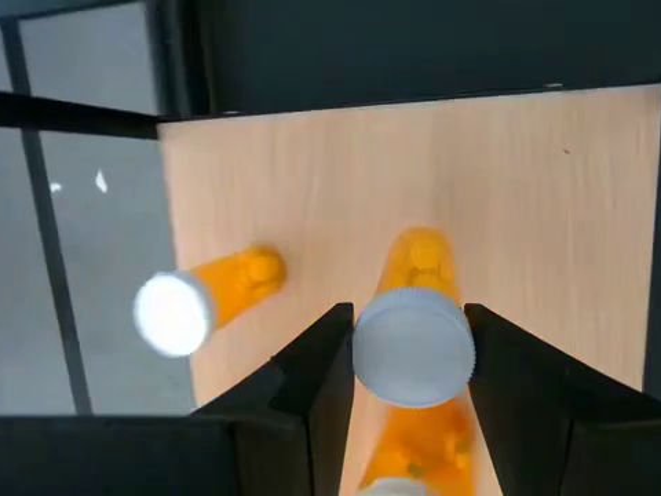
Between the point at x=351, y=371 and the point at x=441, y=214, what's closest to the camera?
Answer:
The point at x=351, y=371.
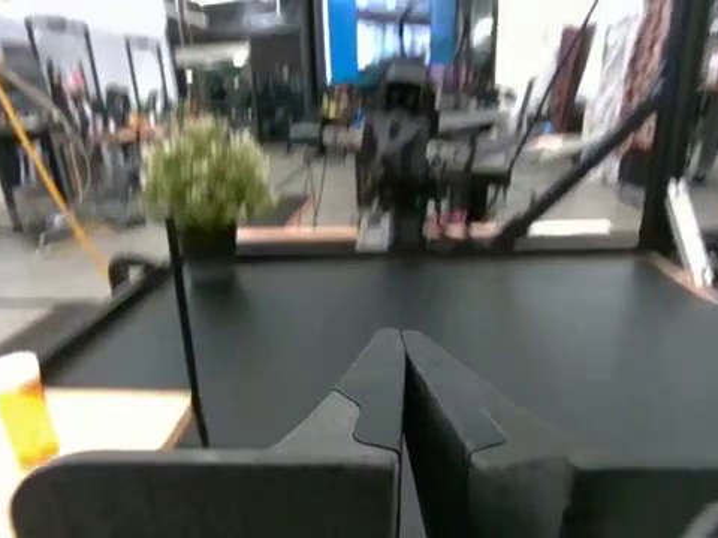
Between the point at x=223, y=60 and the point at x=121, y=384, what's closest to the camera?
Answer:
The point at x=121, y=384.
